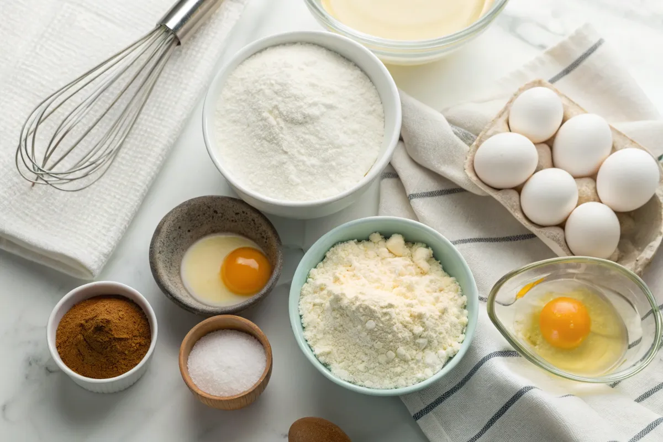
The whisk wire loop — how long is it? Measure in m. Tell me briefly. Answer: 0.166 m or so.
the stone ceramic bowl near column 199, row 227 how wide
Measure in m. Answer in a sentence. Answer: I'd estimate 0.100 m.
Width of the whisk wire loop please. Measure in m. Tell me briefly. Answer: About 0.067 m, judging by the image.
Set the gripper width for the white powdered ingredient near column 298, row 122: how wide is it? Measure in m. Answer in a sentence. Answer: My estimate is 0.129 m.
